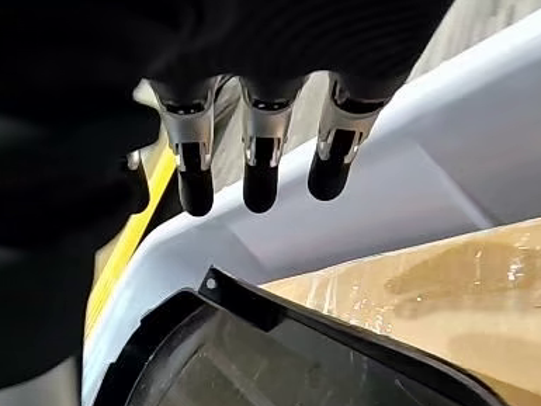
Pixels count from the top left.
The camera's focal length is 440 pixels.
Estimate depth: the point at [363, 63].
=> Roughly 91 millimeters
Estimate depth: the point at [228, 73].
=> Roughly 90 millimeters
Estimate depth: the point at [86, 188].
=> Roughly 57 millimeters
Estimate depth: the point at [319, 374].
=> Roughly 191 millimeters
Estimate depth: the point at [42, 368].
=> Roughly 62 millimeters
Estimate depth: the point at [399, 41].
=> Roughly 86 millimeters
